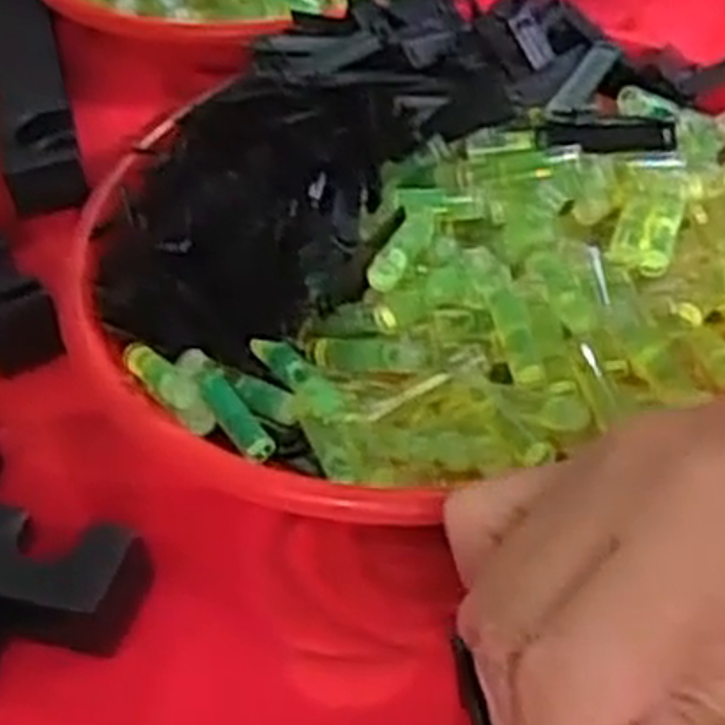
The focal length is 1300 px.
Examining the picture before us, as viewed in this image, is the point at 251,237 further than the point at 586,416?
Yes

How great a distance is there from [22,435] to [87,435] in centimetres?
3.3

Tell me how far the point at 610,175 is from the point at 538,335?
6.7 centimetres

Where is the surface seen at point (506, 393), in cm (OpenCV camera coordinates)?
(4.2, 0.9, 37.7)

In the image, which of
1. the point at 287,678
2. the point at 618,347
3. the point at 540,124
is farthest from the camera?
the point at 540,124

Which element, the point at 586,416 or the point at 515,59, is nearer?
the point at 586,416

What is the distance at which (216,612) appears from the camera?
14.51 inches

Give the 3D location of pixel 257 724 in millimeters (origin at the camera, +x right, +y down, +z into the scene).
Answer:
(-28, 96, 342)

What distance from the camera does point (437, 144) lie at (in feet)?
1.422

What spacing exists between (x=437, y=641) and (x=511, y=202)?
147 mm

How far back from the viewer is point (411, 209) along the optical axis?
0.424m

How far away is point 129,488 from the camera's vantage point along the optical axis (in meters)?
0.397

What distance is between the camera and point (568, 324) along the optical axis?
1.278 feet

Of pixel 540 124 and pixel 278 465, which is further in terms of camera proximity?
pixel 540 124

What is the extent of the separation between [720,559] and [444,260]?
0.184 m

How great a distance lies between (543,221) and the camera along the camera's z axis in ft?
1.360

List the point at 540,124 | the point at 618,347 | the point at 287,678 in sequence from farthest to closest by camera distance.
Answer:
the point at 540,124 > the point at 618,347 > the point at 287,678

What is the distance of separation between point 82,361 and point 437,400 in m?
0.120

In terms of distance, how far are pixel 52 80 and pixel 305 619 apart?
27.6 centimetres

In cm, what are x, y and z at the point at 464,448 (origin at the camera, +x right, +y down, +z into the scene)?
(2.8, 2.4, 36.5)

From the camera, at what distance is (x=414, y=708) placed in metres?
0.337

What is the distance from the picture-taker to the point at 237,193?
16.61 inches

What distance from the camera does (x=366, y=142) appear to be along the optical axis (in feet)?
1.418
